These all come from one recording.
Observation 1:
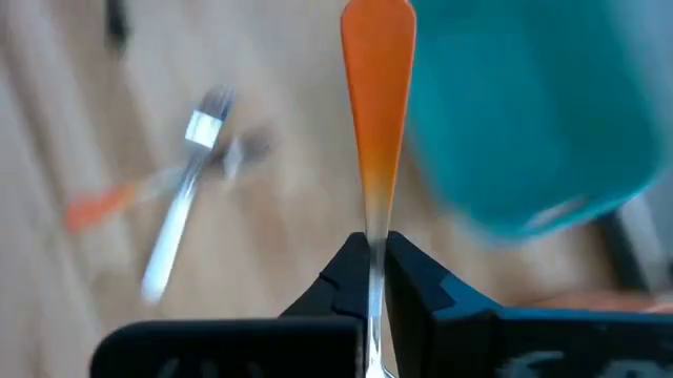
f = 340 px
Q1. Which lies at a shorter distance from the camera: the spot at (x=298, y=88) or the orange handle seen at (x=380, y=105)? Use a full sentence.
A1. Of the two, the spot at (x=298, y=88) and the orange handle seen at (x=380, y=105), the one nearest the camera is the orange handle seen at (x=380, y=105).

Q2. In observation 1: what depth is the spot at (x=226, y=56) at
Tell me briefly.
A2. The scene depth at the spot at (x=226, y=56) is 28.2 cm.

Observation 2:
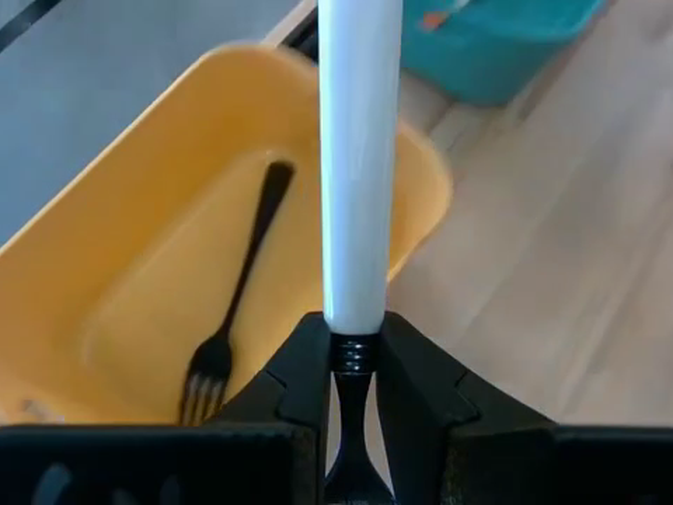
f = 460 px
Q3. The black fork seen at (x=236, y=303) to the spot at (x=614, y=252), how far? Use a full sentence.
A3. Measured point to point, the black fork seen at (x=236, y=303) and the spot at (x=614, y=252) are 22.7 cm apart.

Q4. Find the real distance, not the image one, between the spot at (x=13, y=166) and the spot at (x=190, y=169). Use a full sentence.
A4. The 3D distance between the spot at (x=13, y=166) and the spot at (x=190, y=169) comes to 129.5 cm.

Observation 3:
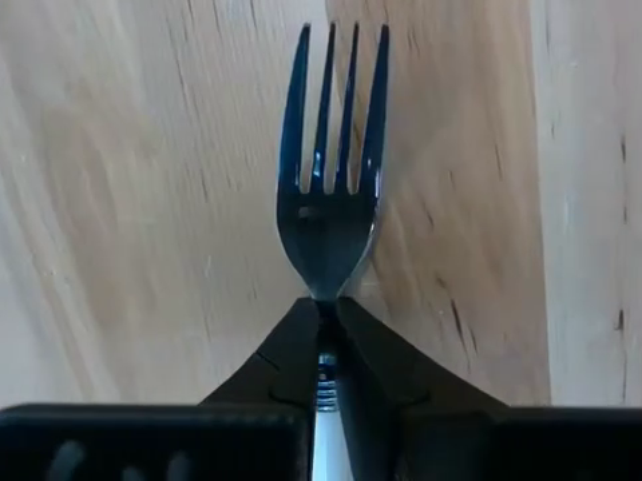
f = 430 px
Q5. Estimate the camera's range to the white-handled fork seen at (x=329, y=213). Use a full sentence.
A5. The distance between the camera and the white-handled fork seen at (x=329, y=213) comes out to 8.8 cm.

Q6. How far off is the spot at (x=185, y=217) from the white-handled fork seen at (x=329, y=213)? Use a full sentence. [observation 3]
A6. The vector from the white-handled fork seen at (x=329, y=213) to the spot at (x=185, y=217) has a length of 3.0 cm.

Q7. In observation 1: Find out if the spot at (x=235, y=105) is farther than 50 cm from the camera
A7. No.

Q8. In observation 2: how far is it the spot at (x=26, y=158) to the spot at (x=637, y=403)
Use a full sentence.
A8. Taking depth into account, the spot at (x=26, y=158) and the spot at (x=637, y=403) are 148.1 cm apart.

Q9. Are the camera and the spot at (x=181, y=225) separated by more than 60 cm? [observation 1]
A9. No.

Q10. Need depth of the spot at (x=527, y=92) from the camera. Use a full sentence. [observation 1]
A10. Along the camera's viewing axis, the spot at (x=527, y=92) is 28.5 cm out.

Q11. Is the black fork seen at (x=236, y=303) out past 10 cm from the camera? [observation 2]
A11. Yes.

